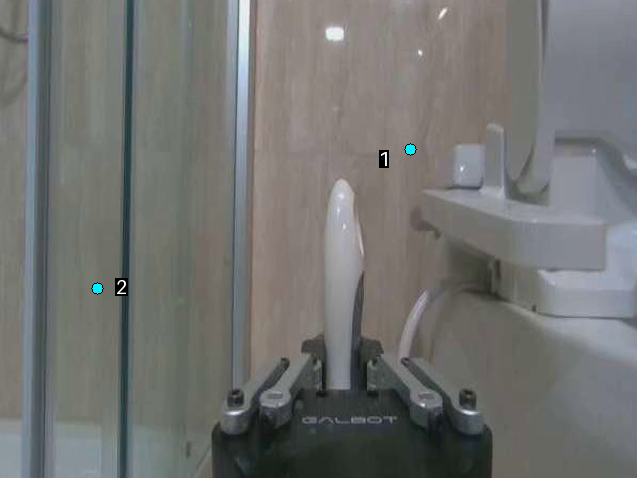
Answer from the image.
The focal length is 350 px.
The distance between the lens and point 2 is 34.4cm.
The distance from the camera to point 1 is 68.5cm.
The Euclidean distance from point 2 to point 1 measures 55.3cm.
